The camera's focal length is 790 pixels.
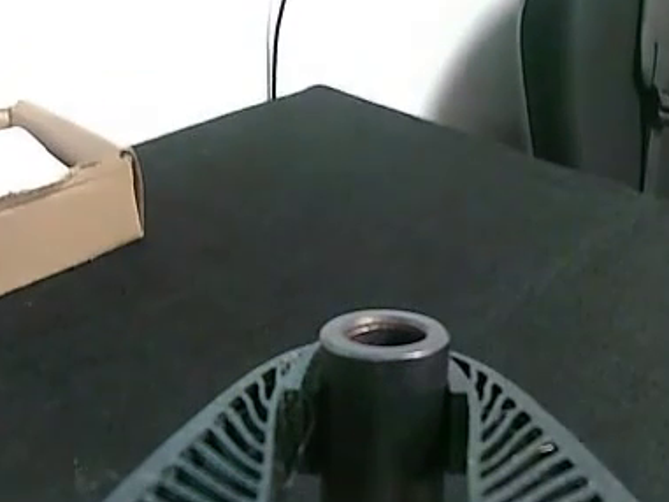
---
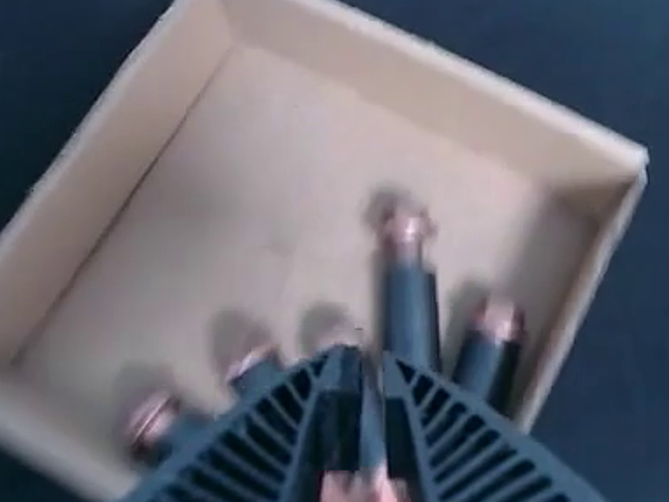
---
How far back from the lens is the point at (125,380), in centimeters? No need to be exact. around 28 centimeters
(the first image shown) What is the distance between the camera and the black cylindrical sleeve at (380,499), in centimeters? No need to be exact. around 12 centimeters
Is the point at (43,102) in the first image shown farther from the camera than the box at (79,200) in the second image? yes
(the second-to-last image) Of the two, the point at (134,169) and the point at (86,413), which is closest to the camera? the point at (86,413)
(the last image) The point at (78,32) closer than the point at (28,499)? no
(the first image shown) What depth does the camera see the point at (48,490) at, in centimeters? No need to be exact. around 30 centimeters
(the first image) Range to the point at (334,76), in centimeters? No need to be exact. around 67 centimeters
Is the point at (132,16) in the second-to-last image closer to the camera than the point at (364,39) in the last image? no
